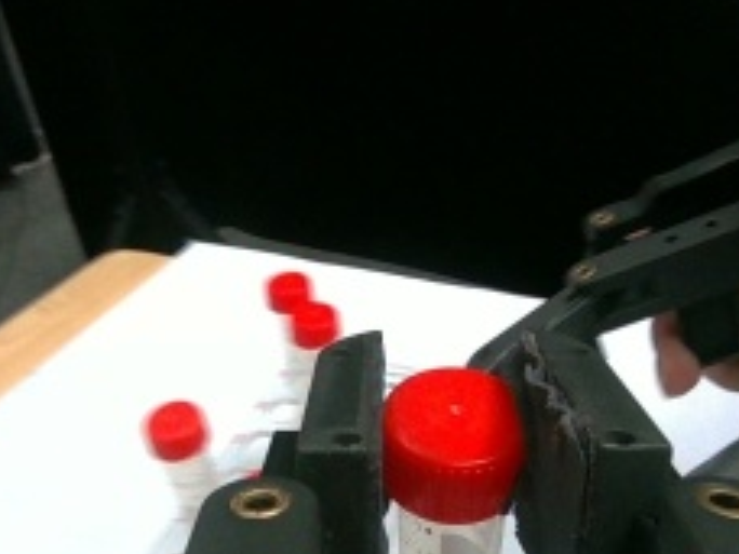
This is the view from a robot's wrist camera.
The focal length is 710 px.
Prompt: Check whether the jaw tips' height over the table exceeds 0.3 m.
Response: no

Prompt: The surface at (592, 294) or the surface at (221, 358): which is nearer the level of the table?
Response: the surface at (221, 358)

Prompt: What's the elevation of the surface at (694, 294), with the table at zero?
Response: approximately 0.183 m

